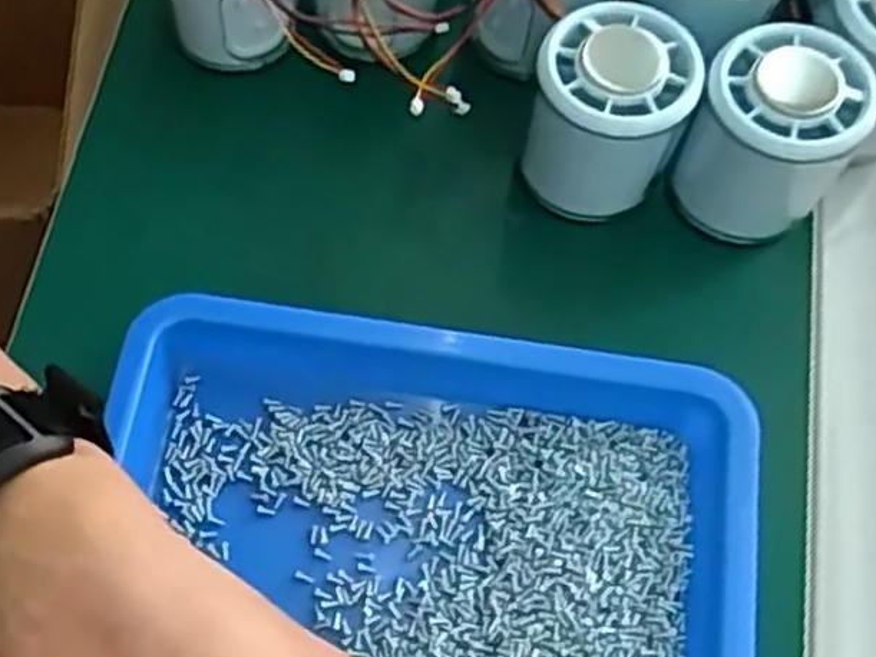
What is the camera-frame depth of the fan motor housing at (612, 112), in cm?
38.0
